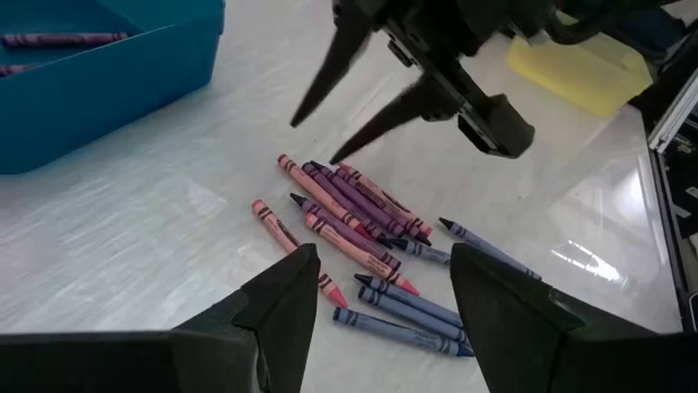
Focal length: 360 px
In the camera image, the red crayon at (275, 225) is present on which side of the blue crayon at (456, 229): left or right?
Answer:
Left.
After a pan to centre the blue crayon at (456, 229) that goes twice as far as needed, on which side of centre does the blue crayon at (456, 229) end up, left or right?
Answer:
Left.
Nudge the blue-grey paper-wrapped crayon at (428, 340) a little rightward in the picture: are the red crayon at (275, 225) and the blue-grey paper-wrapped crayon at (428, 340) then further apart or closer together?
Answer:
Further apart.
